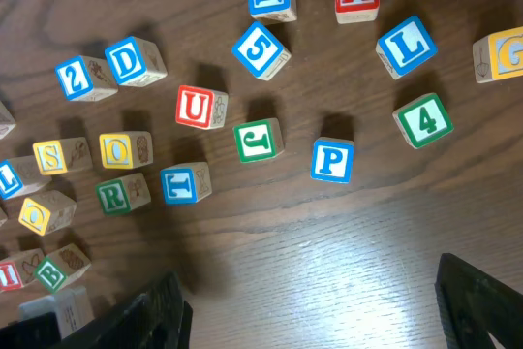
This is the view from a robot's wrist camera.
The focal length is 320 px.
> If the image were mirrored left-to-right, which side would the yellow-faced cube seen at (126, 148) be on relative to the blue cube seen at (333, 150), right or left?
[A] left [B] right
[B]
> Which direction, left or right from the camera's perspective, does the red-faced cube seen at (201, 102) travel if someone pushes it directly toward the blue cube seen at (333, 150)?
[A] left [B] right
[B]
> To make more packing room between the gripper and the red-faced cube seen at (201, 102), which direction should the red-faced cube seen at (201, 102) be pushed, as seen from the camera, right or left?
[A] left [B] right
[A]
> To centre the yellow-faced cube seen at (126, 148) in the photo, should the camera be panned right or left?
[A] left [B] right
[A]
